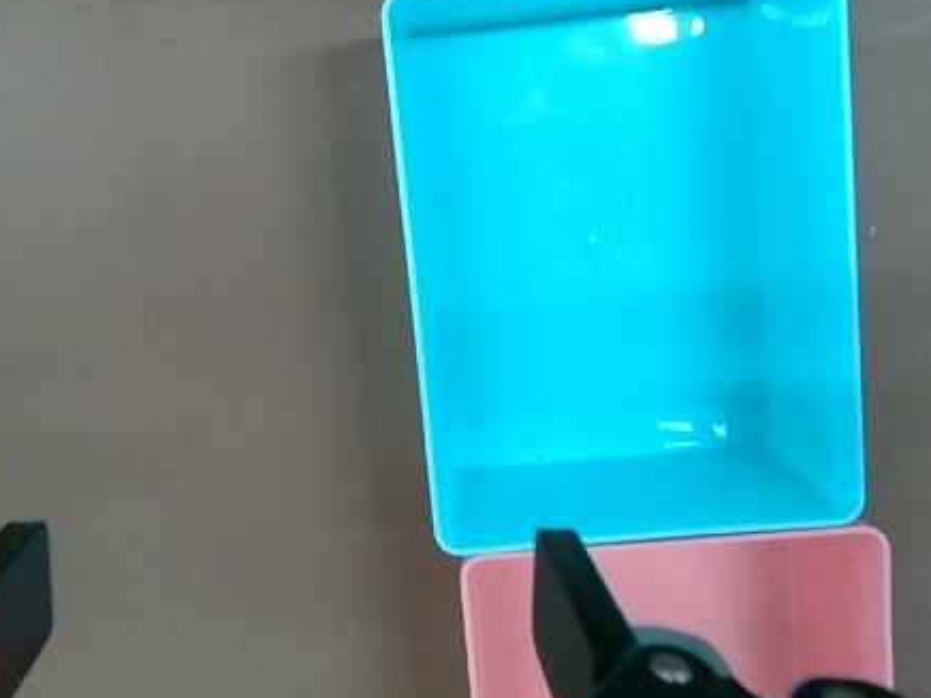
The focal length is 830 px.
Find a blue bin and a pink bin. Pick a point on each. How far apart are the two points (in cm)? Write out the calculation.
Blue bin: pixel (626, 131), depth ≈ 54.0 cm
Pink bin: pixel (791, 605), depth ≈ 56.7 cm
Gap across the image ≈ 34.7 cm
Depth gap = 56.7 − 54.0 = 2.7 cm
Straight-line distance = √(gap across the image² + depth gap²) = √(34.7² + 2.7²) = 34.8 cm
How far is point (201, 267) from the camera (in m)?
0.567
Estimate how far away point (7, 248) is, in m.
0.572
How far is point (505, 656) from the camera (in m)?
0.583
